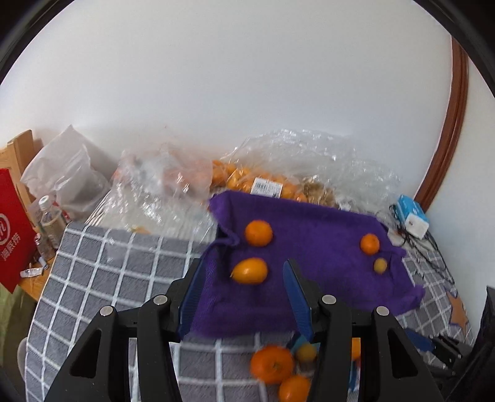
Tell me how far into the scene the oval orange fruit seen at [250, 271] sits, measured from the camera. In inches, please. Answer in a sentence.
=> The camera is separated from the oval orange fruit seen at [250, 271] by 8.3 in.
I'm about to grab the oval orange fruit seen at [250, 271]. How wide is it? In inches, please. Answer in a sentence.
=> To grasp the oval orange fruit seen at [250, 271], the gripper must open about 1.7 in.
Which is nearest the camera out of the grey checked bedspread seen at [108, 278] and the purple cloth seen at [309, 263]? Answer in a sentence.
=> Weighing the grey checked bedspread seen at [108, 278] against the purple cloth seen at [309, 263] for camera distance, the nearer is the grey checked bedspread.
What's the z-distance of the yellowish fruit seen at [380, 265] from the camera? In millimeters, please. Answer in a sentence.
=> From where the picture was taken, the yellowish fruit seen at [380, 265] is about 259 mm away.
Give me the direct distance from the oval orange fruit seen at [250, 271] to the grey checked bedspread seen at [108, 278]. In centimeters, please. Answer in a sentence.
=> The actual distance between the oval orange fruit seen at [250, 271] and the grey checked bedspread seen at [108, 278] is close to 18.2 cm.
